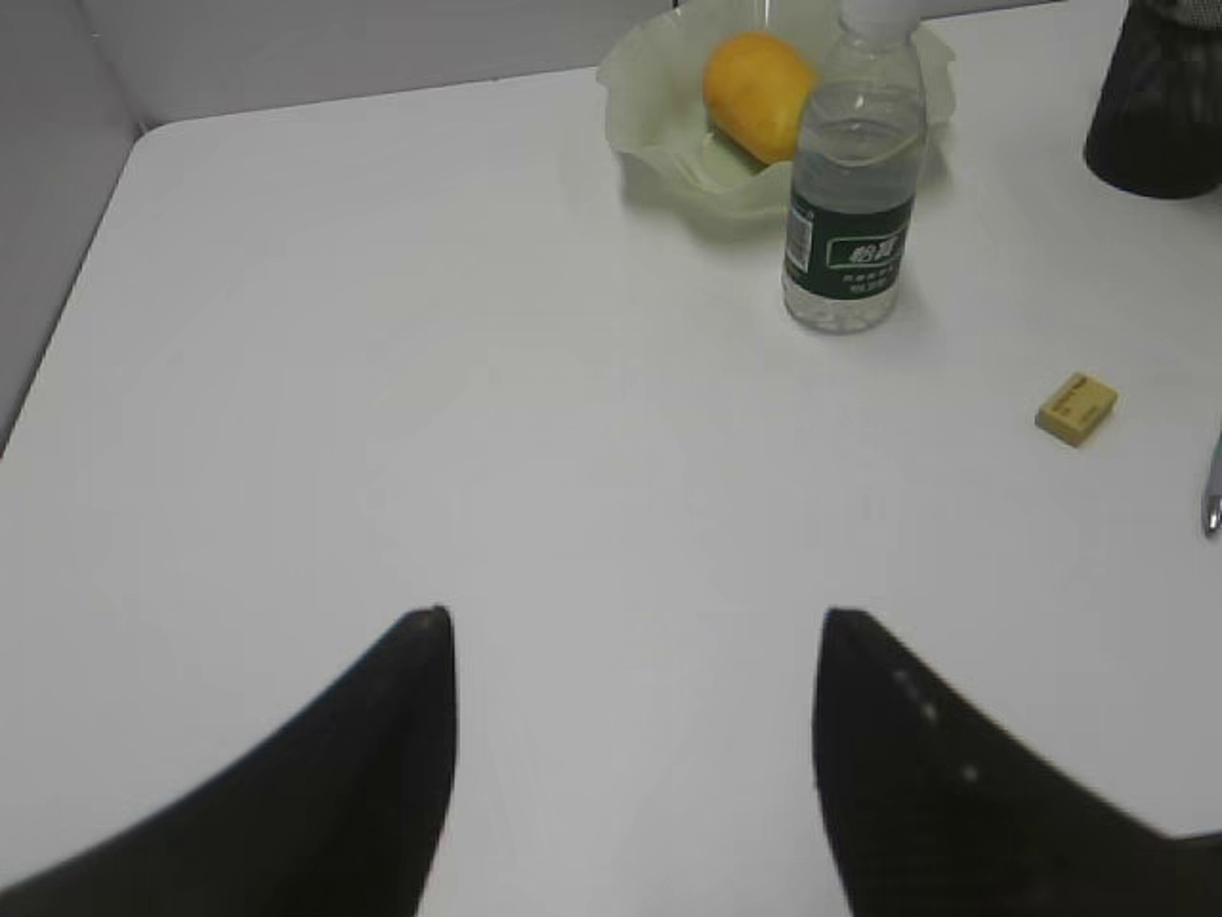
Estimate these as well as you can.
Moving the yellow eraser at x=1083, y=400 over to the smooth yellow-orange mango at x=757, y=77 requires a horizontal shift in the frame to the left.
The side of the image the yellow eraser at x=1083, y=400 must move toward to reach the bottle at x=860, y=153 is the left.
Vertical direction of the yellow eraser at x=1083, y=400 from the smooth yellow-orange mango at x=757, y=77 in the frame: down
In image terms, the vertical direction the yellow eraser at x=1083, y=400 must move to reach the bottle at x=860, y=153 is up.
